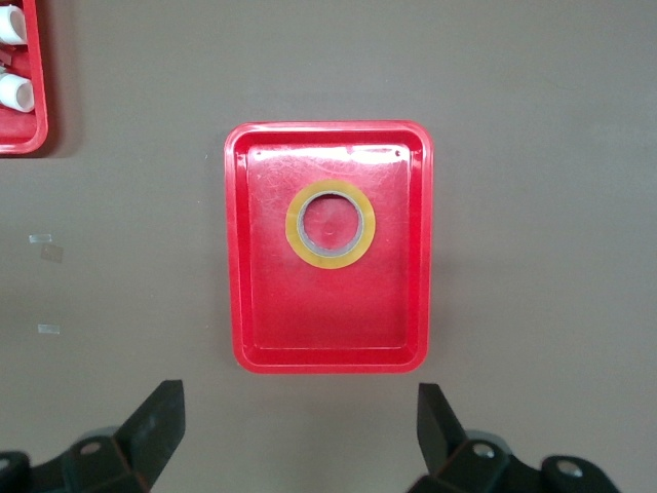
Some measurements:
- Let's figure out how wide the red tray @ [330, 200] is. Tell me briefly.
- It measures about 10.3 inches.
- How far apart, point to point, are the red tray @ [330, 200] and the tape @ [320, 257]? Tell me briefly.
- Close to 3.4 inches.
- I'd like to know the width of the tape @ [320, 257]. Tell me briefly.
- 4.4 inches
